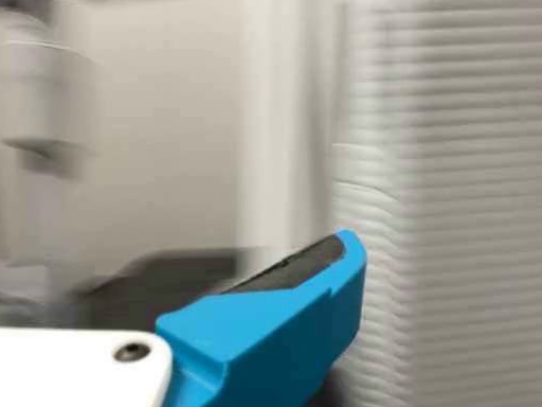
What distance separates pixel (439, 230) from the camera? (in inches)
8.3 inches
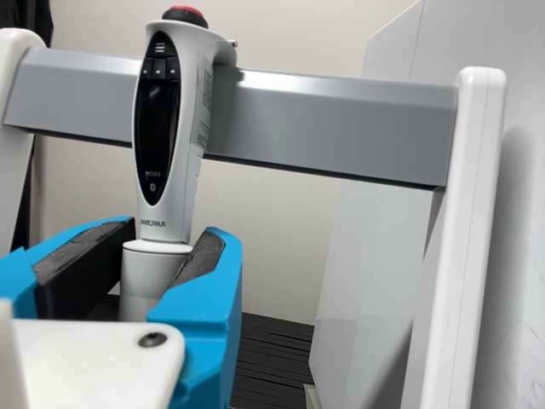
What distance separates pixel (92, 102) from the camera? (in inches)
8.3 inches
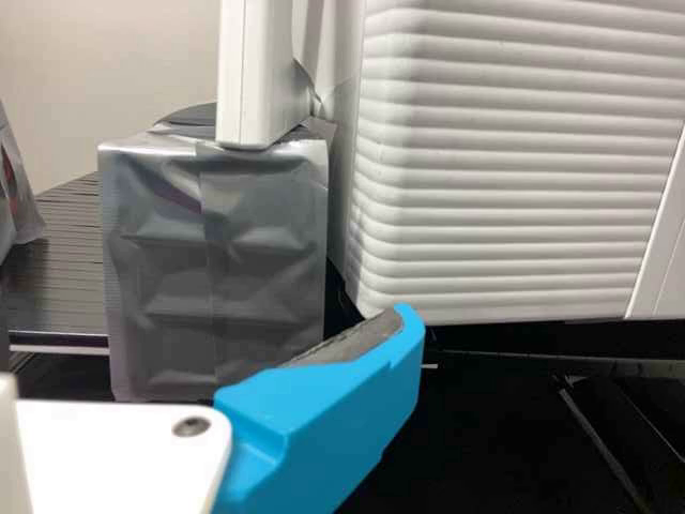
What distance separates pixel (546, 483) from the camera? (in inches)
18.5 inches
